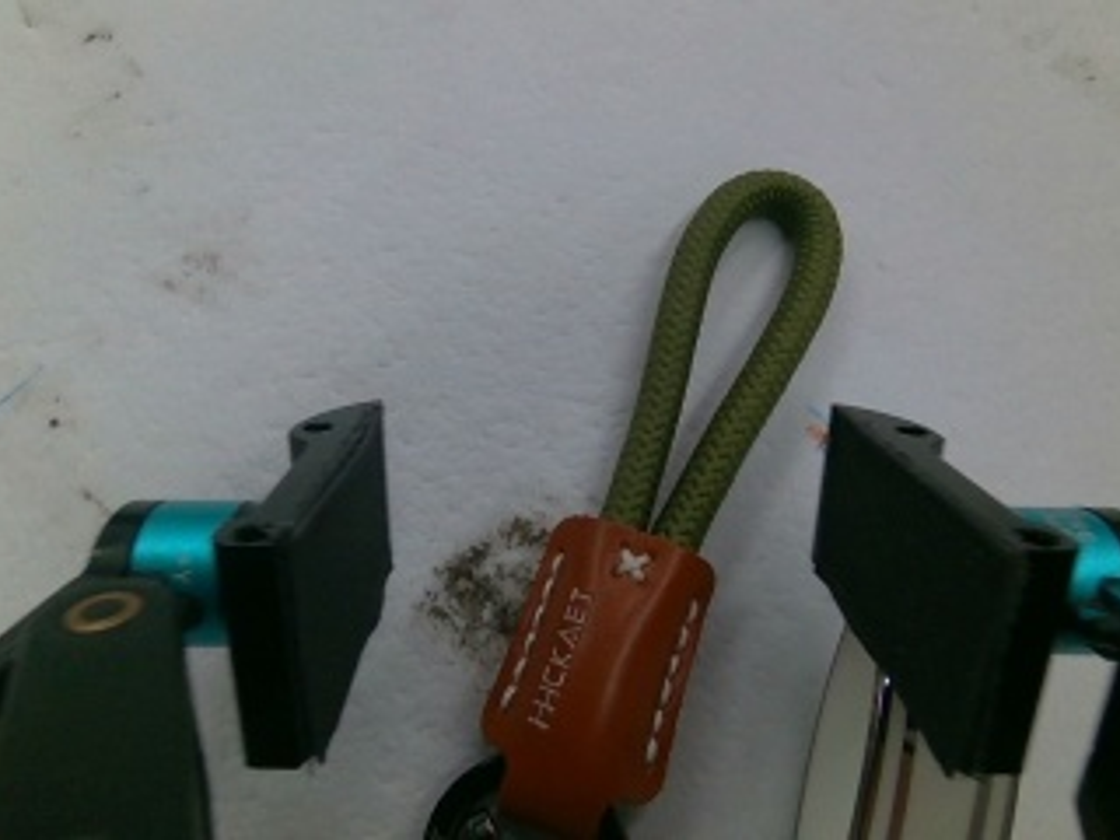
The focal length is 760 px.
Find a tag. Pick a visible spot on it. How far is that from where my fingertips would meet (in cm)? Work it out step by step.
Where the fingertips would meet: at (597, 470), depth ≈ 11.4 cm
Tag: at (579, 712), depth ≈ 9.4 cm
Ahead = object depth − fingertip depth = 9.4 − 11.4 = -2.0 cm
Right of the fingertips ≈ -0.4 cm
Down from the fingertips ≈ 2.9 cm
Distance = √(ahead² + right² + down²) = √((-2.0)² + (-0.4)² + 2.9²) = 3.5 cm
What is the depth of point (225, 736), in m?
0.100
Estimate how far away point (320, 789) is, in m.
0.105
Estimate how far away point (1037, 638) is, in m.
0.062
